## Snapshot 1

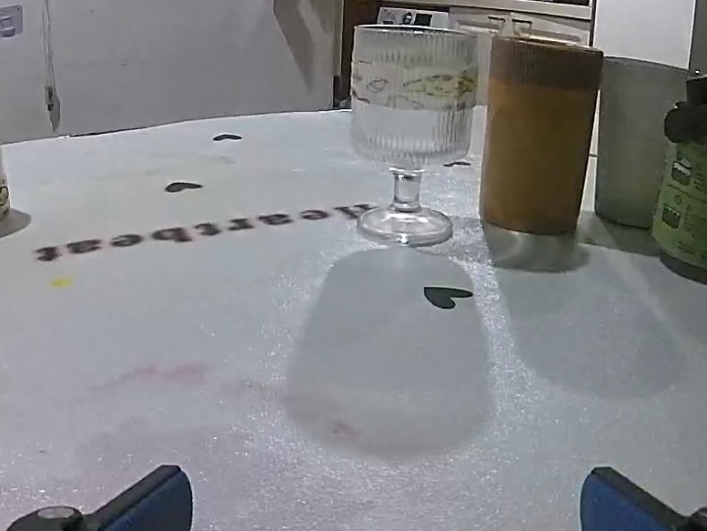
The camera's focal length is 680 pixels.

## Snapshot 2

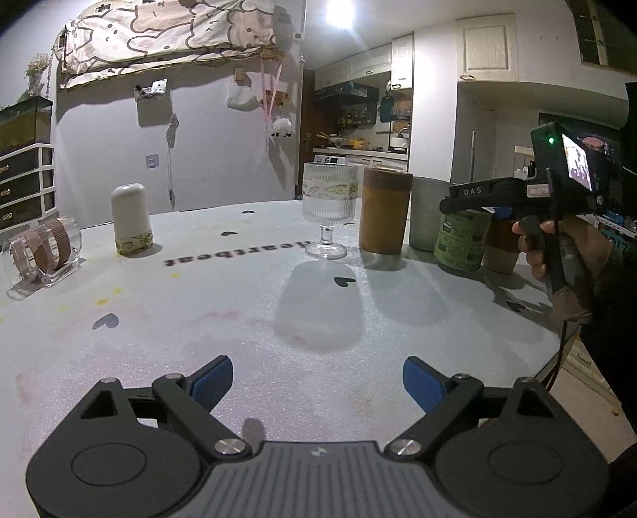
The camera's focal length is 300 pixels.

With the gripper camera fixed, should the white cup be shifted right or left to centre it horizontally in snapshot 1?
left

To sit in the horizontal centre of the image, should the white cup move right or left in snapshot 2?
left

